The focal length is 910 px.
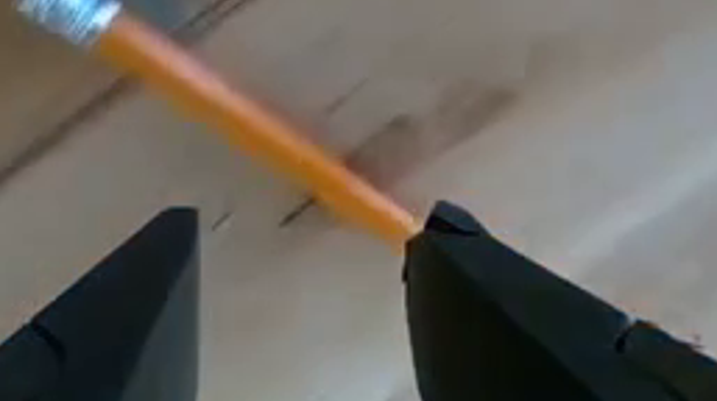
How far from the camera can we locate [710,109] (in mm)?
194

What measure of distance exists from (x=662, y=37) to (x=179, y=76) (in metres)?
0.094

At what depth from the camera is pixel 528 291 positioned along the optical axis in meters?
0.087

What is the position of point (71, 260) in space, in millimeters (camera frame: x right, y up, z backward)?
(-51, -11, -158)

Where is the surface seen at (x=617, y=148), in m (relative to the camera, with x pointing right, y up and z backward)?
(0.051, 0.011, -0.190)

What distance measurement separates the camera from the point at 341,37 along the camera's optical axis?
15.7 centimetres

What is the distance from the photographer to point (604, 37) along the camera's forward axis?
17.6 centimetres

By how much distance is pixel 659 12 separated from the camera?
0.178 metres

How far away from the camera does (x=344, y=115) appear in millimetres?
164

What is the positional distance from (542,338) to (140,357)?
0.032 metres

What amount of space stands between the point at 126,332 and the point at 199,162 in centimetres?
8.8

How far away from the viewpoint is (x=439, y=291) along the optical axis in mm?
96

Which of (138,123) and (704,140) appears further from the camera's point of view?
(704,140)

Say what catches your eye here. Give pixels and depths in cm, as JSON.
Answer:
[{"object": "orange pencil", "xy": [213, 104], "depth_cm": 15.2}]

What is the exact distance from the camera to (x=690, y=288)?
0.214 metres

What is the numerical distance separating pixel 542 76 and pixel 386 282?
50 mm

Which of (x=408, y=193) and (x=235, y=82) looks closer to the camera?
(x=235, y=82)

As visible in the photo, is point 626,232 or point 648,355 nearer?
point 648,355
